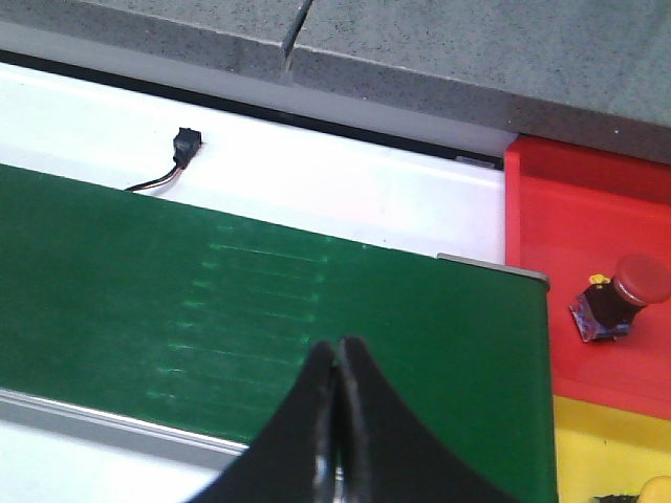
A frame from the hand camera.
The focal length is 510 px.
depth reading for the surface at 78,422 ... 0.29 metres
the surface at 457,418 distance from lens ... 0.29 metres
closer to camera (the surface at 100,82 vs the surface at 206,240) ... the surface at 206,240
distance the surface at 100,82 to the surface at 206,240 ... 0.30 metres
